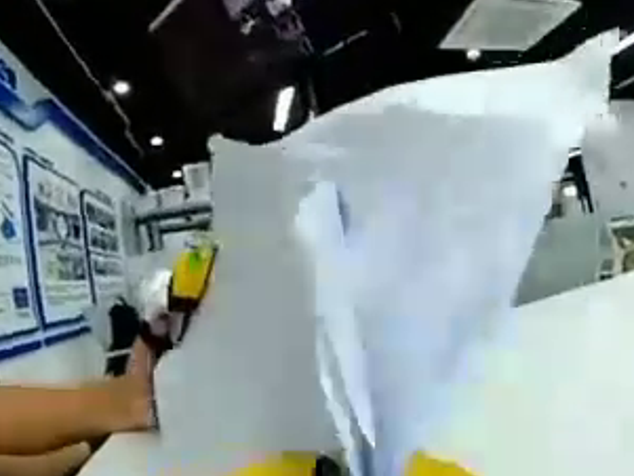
Between pixel <184, 85> and pixel <93, 224>, how much farther out is the latter? Answer in a sentence.
Answer: The offset in depth of pixel <93, 224> relative to pixel <184, 85> is 2562 millimetres.
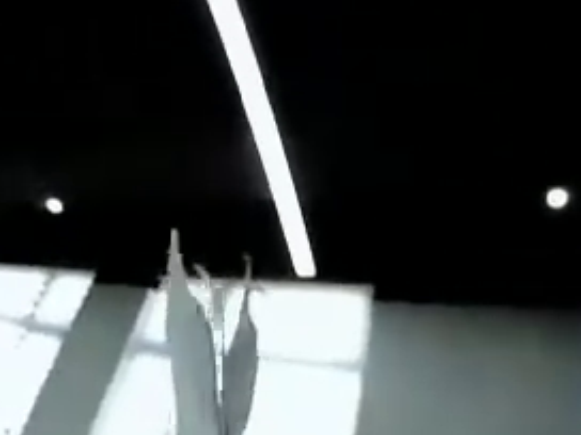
Between pixel <500, 416> and pixel <67, 325>, how much farther out is the latter? Answer in a sentence.
Answer: The offset in depth of pixel <67, 325> relative to pixel <500, 416> is 1073 millimetres.
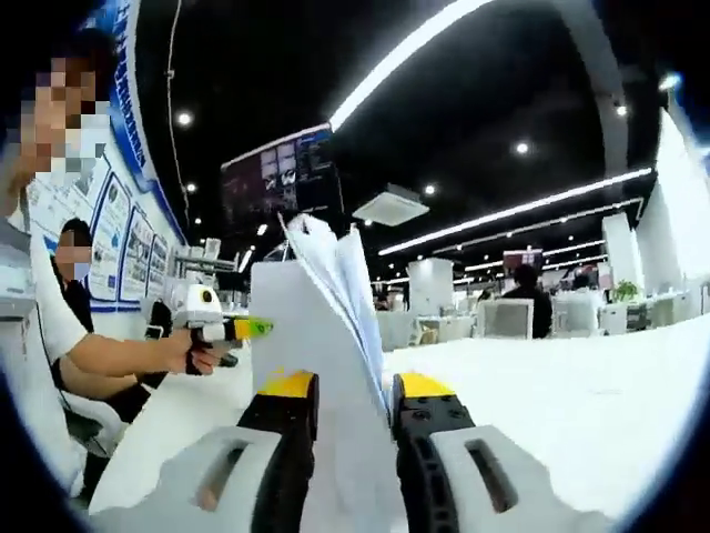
Between pixel <182, 366> and pixel <459, 88>, how much farther out is the latter? Answer in a sentence.
Answer: The offset in depth of pixel <459, 88> relative to pixel <182, 366> is 1403 millimetres.
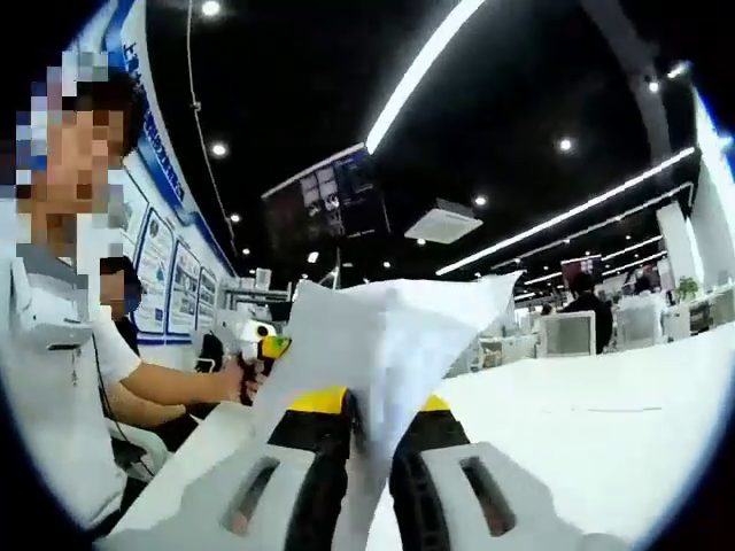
Between pixel <298, 349> and pixel <183, 343>, how much farther out is the latter? Answer in a sentence.
Answer: The offset in depth of pixel <183, 343> relative to pixel <298, 349> is 2025 millimetres.
